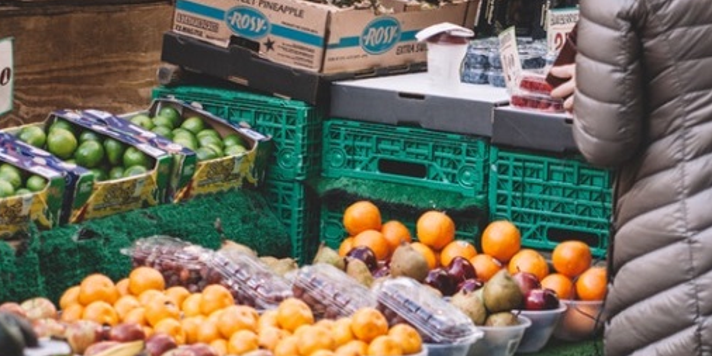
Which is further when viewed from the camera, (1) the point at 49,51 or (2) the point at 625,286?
(1) the point at 49,51

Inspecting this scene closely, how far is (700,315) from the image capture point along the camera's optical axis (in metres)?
3.50

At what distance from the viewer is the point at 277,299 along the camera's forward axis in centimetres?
389

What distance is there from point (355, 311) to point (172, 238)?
727mm

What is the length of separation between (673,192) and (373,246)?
1069 mm

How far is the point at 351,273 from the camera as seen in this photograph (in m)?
4.07

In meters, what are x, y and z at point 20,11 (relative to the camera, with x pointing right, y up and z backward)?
(-1.54, 0.76, -7.12)

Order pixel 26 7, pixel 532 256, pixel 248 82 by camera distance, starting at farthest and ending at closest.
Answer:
pixel 26 7 > pixel 248 82 > pixel 532 256

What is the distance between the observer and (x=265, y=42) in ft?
16.0

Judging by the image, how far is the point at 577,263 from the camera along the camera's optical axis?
13.7ft

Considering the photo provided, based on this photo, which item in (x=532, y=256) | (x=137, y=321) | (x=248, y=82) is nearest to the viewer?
(x=137, y=321)

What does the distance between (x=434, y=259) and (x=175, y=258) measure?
2.44 ft

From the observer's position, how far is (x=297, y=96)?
4.79 metres

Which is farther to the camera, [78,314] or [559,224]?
[559,224]

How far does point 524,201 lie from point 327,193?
65cm

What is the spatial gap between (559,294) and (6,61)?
1.80m

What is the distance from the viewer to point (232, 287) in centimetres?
397

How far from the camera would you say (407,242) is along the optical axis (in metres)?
4.39

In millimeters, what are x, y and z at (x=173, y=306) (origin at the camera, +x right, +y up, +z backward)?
(-438, -308, -3690)

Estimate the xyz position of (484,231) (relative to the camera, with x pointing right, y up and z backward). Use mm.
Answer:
(370, -154, -4405)

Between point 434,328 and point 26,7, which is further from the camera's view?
point 26,7

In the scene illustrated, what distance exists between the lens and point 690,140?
11.5 feet

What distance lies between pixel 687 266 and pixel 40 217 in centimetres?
170
